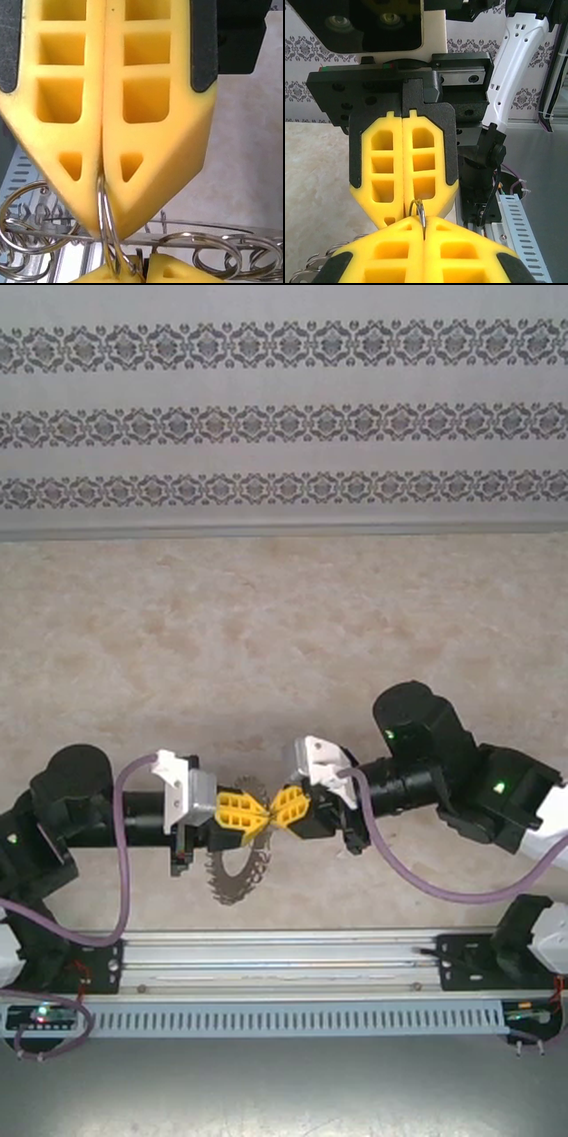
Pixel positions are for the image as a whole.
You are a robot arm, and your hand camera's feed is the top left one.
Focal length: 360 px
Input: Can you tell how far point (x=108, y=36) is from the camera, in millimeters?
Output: 81 millimeters
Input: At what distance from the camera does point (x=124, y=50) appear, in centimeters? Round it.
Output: 8 centimeters
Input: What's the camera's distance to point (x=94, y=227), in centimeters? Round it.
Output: 8 centimeters
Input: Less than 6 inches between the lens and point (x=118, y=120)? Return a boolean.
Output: True
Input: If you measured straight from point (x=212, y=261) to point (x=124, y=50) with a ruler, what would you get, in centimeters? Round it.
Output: 30 centimeters
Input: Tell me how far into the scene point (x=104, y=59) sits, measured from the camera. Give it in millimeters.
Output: 80 millimeters
